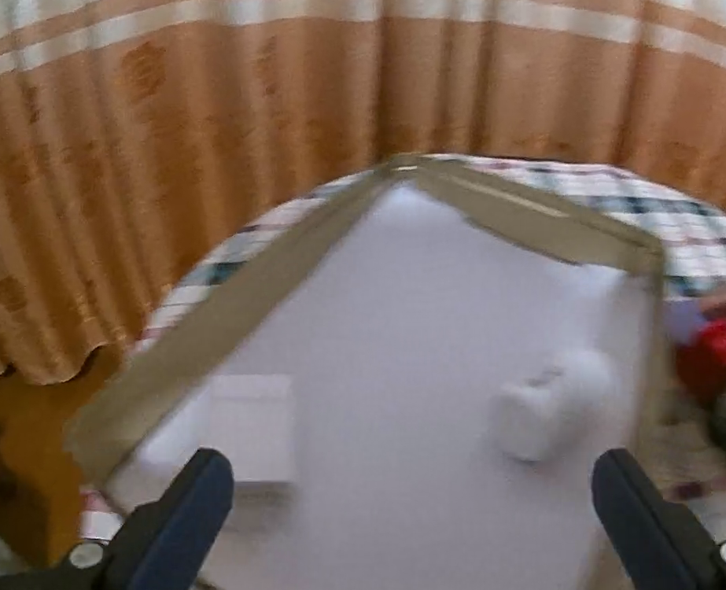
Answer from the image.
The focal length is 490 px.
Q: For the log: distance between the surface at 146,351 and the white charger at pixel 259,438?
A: 58 mm
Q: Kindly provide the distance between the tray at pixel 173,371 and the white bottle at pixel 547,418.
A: 159 mm
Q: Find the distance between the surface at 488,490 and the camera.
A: 185 mm
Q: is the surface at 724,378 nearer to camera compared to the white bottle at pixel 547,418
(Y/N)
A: N
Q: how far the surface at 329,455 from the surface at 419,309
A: 103 mm
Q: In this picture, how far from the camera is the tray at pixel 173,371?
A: 200 mm
